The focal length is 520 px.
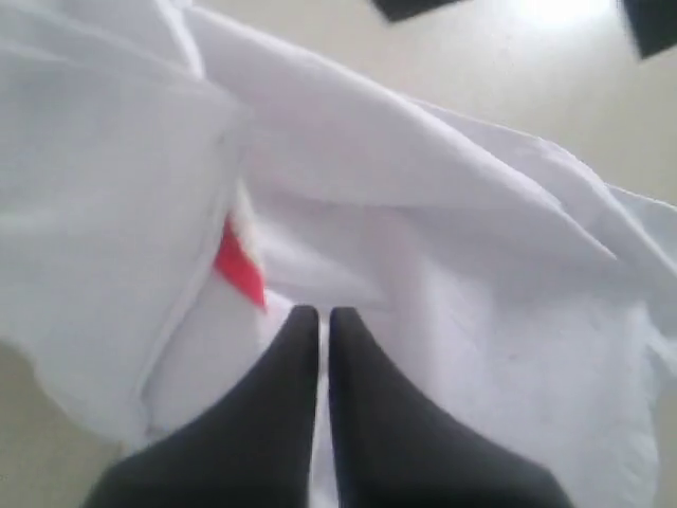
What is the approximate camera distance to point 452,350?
0.266 metres

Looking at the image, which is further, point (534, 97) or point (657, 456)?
point (534, 97)

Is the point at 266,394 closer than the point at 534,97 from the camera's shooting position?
Yes

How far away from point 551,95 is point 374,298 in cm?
21.1

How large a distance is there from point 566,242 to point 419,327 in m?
0.111

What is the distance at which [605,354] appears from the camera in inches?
11.88

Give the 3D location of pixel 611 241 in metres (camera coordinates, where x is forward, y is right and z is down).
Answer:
(0.328, 0.172, 0.007)

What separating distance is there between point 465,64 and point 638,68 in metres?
0.161

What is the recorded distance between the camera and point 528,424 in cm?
27.1

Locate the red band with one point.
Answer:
[241, 270]

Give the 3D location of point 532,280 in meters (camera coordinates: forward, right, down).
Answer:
(0.306, 0.115, 0.030)

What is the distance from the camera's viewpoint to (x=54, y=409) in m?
0.209

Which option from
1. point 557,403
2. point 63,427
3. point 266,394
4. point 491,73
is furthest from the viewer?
point 491,73

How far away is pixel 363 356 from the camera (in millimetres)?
94

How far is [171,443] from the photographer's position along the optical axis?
0.214 ft

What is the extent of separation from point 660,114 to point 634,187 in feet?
0.271

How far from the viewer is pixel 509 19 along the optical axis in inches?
15.14

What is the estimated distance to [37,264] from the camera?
0.219 metres
